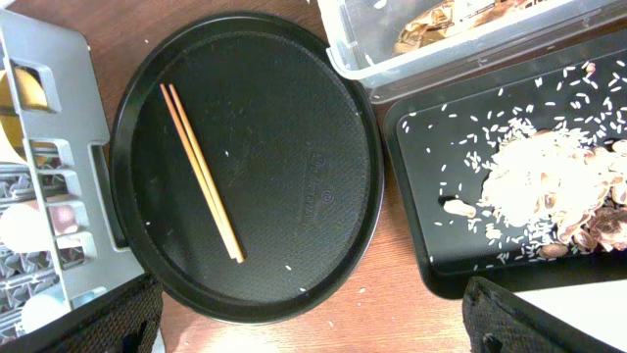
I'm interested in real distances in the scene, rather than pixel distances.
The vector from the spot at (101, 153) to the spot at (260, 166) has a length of 23.3 cm.
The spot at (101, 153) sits 43.0 cm from the camera.
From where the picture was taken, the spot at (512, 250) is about 29.9 cm away.
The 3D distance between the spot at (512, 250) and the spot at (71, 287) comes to 47.1 cm.
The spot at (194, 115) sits 40.1 cm from the camera.
